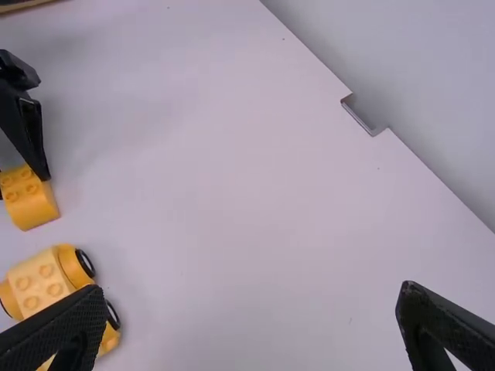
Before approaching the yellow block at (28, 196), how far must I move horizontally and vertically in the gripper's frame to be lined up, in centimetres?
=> 19.4 cm to the left, then 4.8 cm down
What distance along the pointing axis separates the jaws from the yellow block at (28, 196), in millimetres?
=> approx. 162 mm
